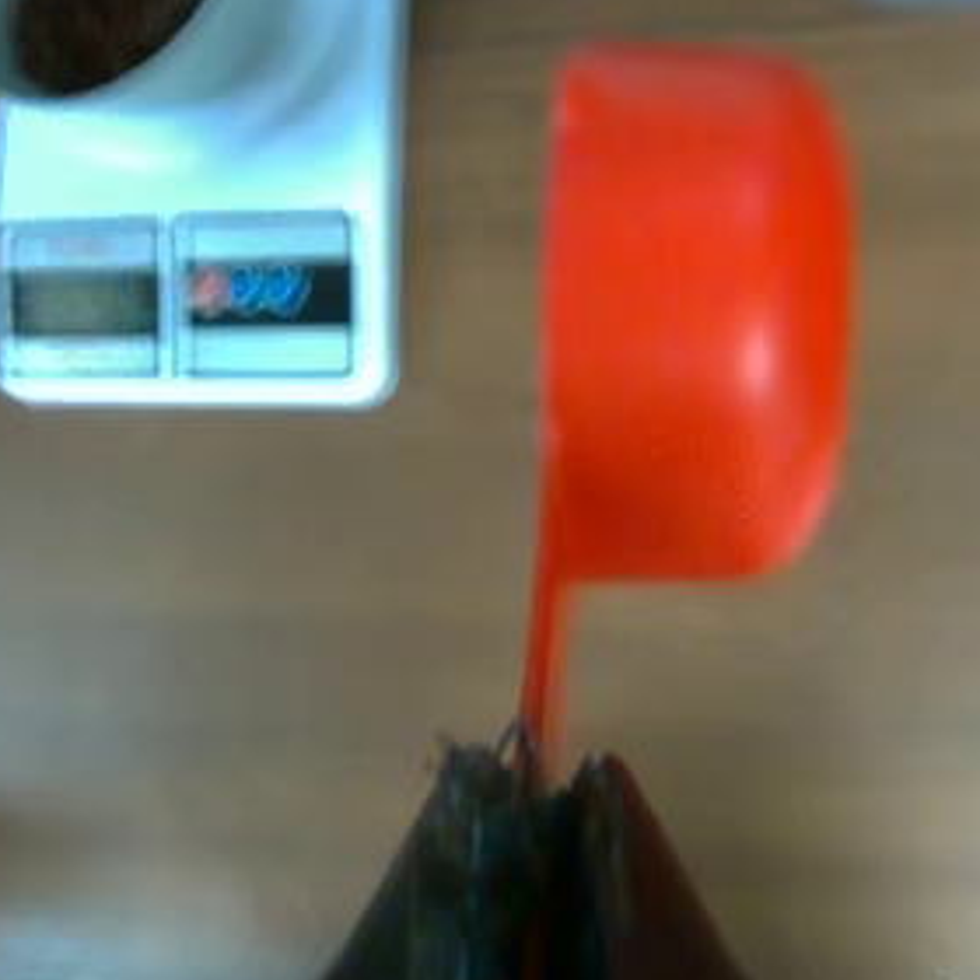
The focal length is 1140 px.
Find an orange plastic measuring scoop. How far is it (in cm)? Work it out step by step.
Position in the image: (694, 204)
Endpoints: (543, 394), (844, 408)
Span in pixels = sqrt((844 - 543)**2 + (408 - 394)**2) = 301 px
Physical span ~ 2.9 cm
Distance = focal length * physical span / span in pixels = 1140 * 2.9 / 301 = 11.0 cm
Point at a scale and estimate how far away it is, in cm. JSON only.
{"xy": [190, 215], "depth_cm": 39.4}
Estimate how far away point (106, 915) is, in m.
0.405
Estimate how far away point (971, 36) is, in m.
0.352
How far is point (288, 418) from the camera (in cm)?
40.2
